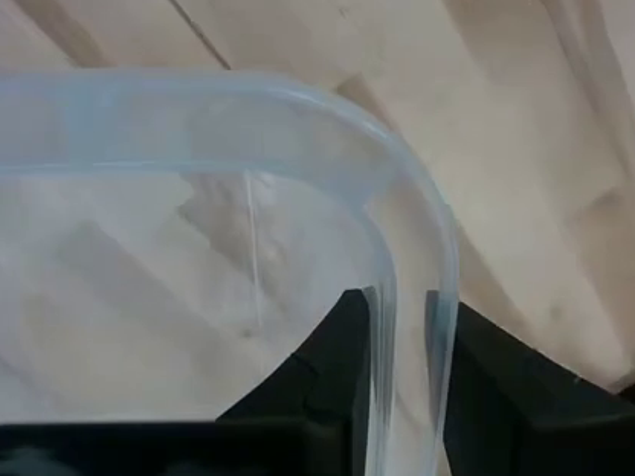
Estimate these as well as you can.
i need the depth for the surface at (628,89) Approximately 22.0 centimetres.
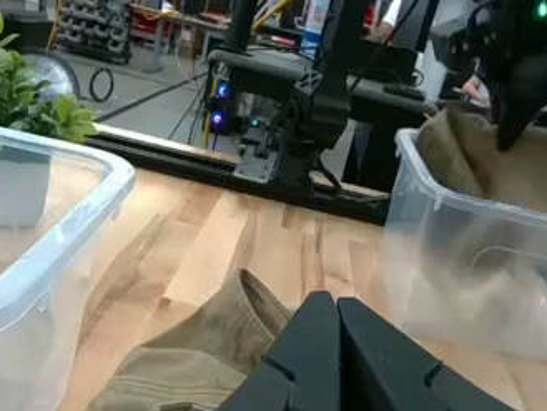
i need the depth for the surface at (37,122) Approximately 50.1 centimetres.
